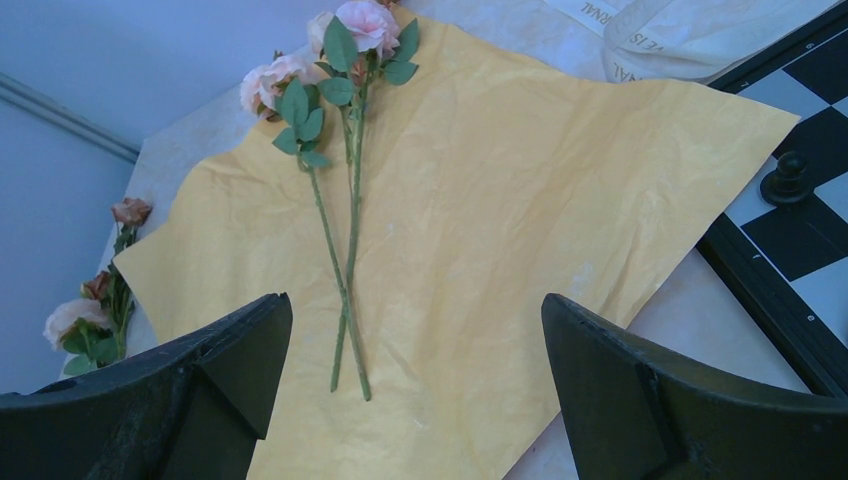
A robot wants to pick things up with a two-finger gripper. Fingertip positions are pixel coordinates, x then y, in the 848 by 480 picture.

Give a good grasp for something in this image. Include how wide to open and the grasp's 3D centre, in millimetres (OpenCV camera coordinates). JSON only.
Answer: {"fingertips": [[781, 210], [796, 148]], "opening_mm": 33, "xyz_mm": [181, -31, 212]}

